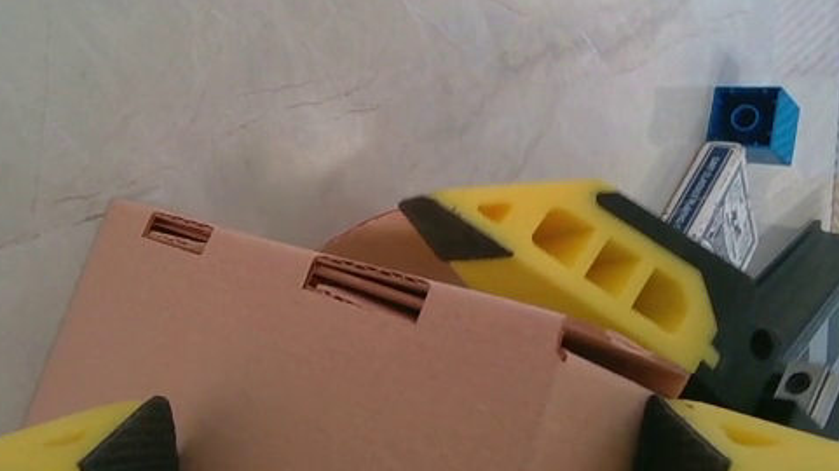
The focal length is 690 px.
<question>The blue block at pixel <756, 124> stays put while the box at pixel <354, 405> is moved to it. Is that move closer to the camera or farther from the camera?
a. farther
b. closer</question>
<answer>a.</answer>
<question>To bring the blue block at pixel <756, 124> into line with the stationary gripper, toward which side of the picture should it be moved?
a. left
b. right</question>
<answer>a.</answer>
<question>Seen in the photo, is the box at pixel <354, 405> positioned left or right of the blue block at pixel <756, 124>?
a. right
b. left</question>
<answer>b.</answer>
<question>Up or down in the image: which way must the blue block at pixel <756, 124> move to reach the box at pixel <354, 405>?
a. up
b. down</question>
<answer>b.</answer>
